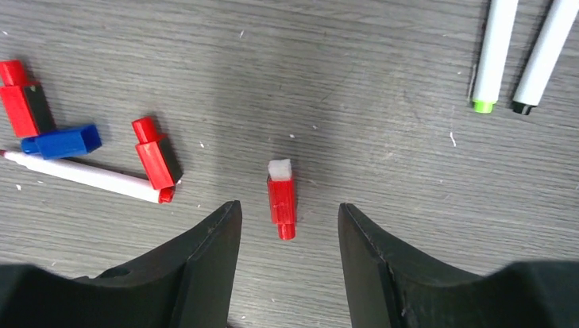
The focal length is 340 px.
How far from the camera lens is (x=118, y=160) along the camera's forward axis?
175 millimetres

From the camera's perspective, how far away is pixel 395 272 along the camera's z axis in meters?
0.072

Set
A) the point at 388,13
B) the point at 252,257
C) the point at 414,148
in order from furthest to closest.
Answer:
1. the point at 252,257
2. the point at 414,148
3. the point at 388,13

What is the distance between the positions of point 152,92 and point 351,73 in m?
0.092

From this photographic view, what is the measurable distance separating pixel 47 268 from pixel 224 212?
14.6 cm

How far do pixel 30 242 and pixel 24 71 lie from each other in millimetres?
98

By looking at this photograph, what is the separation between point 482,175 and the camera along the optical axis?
16.9 cm

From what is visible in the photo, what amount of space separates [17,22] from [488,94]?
8.22 inches

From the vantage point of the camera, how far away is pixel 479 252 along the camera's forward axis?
0.185m

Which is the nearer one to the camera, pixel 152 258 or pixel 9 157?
pixel 152 258

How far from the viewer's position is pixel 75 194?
183mm

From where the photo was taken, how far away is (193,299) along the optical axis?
0.080m

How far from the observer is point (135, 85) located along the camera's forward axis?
0.161 metres

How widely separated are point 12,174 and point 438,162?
0.718 feet

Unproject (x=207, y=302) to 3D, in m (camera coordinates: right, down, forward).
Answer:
(-0.022, 0.038, 0.093)

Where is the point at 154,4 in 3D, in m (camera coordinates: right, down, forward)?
(-0.058, -0.068, 0.148)

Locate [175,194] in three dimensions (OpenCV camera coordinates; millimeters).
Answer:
(-60, 16, 180)

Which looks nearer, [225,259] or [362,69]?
[225,259]

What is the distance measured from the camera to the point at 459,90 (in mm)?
155

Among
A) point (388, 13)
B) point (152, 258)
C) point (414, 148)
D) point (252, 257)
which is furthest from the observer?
point (252, 257)

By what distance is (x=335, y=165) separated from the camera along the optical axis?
171 millimetres

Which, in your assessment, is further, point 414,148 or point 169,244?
point 414,148

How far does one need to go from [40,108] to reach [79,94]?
18 mm
